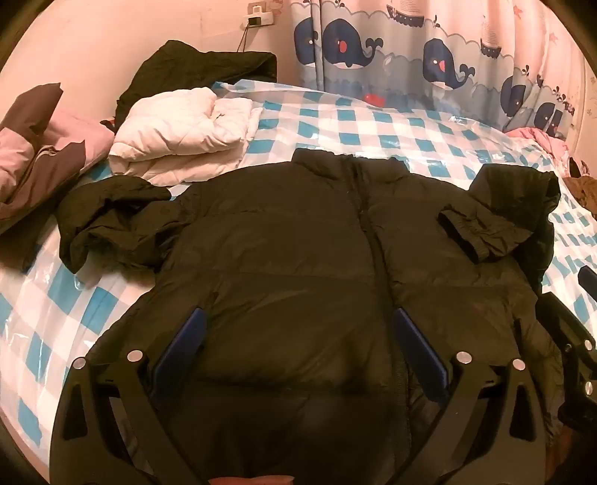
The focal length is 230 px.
Query: What's the depth of pixel <268, 319> in this frame?
Result: 6.6 in
Query: For pixel <198, 155> and pixel <415, 160>, which is farther from the camera?
Result: pixel <415, 160>
Query: Out of pixel <175, 163> and pixel <252, 109>, which is closer in?
Result: pixel <175, 163>
Query: how far is it pixel <175, 163> to pixel <415, 160>
Result: 21.2 in
Query: How far from the camera would you say pixel <261, 375> is?
Result: 5.3 in
Query: Checking: how far is pixel <298, 61> from my camera right now?
Result: 27.3 in
Query: Estimate the true distance between pixel <261, 375> and pixel <298, 61>.
Result: 38.3 in
